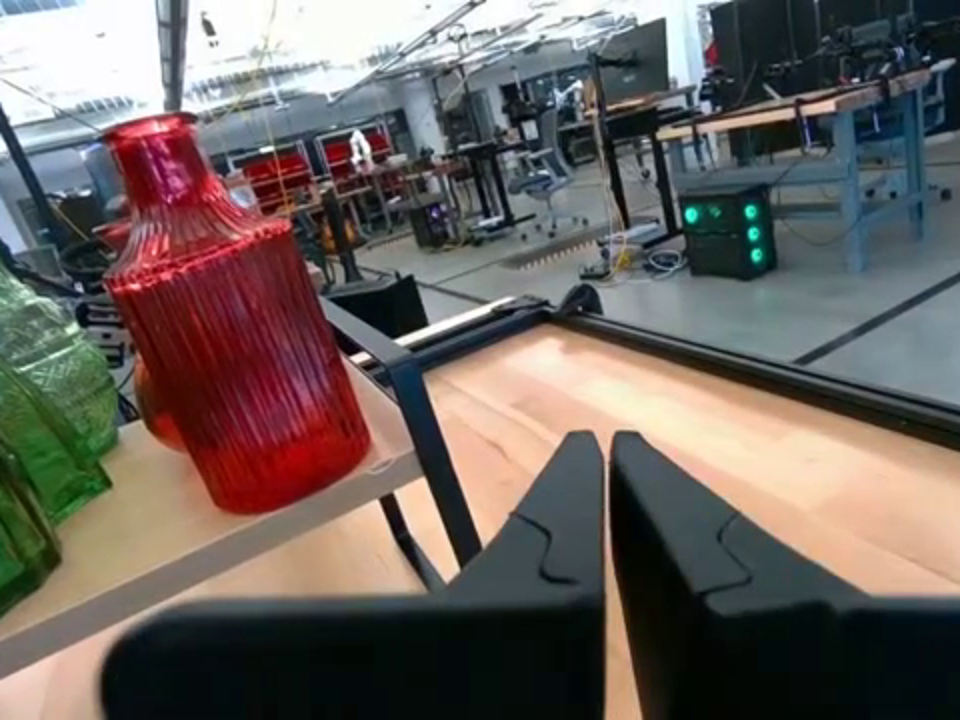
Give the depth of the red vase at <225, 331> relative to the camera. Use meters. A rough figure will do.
approximately 0.20 meters
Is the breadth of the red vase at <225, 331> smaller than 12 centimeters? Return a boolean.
true
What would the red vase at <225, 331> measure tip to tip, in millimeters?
approximately 126 millimeters
